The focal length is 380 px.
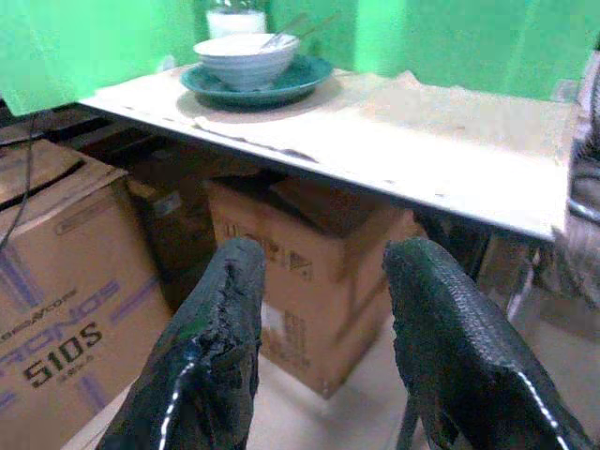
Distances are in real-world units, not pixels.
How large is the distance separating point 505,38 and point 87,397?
1056mm

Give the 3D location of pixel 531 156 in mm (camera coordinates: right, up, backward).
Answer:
(248, 69, -407)

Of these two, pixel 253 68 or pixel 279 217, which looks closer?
pixel 253 68

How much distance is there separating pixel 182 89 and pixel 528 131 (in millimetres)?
506

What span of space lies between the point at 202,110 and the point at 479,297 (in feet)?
1.745

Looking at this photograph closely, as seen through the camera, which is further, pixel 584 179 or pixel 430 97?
pixel 584 179

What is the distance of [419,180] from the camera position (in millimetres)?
371

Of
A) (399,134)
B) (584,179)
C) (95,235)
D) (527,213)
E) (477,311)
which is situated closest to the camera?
(477,311)

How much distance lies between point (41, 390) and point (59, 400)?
2.28 inches

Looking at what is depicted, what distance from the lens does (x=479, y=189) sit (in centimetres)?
35.4

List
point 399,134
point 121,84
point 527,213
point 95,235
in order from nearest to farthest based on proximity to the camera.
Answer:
1. point 527,213
2. point 399,134
3. point 121,84
4. point 95,235

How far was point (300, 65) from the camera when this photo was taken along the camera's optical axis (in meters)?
0.621

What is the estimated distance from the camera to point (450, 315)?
66mm

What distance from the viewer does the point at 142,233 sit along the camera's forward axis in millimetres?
849

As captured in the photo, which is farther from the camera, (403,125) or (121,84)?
(121,84)

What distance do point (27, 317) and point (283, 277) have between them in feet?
1.542

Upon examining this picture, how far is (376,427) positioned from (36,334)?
2.364ft

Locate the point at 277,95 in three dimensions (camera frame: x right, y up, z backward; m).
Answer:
(-0.029, 0.167, -0.508)

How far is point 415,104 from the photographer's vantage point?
1.748 feet

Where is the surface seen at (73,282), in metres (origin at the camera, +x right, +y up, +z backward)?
(-0.440, -0.121, -0.742)

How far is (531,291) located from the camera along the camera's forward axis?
860 mm

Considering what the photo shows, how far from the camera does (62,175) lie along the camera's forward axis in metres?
0.808

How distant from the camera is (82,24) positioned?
59.4cm
